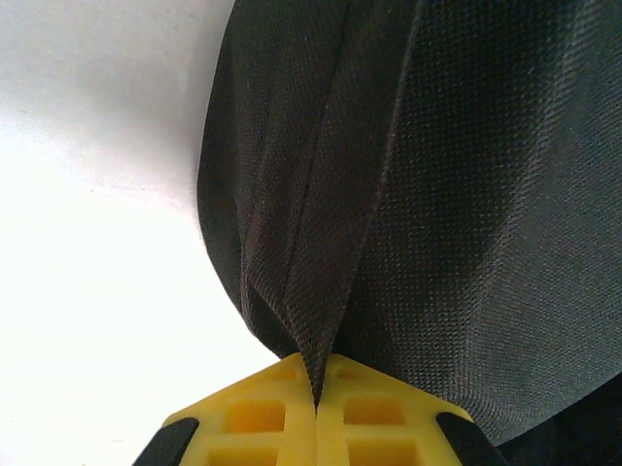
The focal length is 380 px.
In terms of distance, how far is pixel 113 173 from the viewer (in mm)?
143

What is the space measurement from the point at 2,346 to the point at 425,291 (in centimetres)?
16.3

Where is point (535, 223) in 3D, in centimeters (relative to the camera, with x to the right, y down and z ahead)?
(5.0, -0.2, 8.6)

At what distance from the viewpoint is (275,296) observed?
0.09 m

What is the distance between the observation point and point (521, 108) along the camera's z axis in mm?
68

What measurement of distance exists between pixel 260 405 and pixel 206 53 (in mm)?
126

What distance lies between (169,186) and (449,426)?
13.1cm

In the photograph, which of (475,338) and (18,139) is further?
(18,139)

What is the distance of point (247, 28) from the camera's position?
111 millimetres

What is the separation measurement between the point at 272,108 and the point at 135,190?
0.263 ft

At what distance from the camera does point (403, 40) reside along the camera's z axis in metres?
0.07

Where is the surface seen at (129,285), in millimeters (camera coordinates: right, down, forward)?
(-76, 23, 159)

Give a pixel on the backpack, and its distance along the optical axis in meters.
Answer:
[466,194], 0.076 meters

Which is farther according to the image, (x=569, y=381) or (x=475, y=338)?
(x=569, y=381)

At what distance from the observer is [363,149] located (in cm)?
7.0

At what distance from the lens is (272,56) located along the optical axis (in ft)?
0.32

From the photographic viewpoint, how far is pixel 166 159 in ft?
0.49

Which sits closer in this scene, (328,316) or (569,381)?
(328,316)
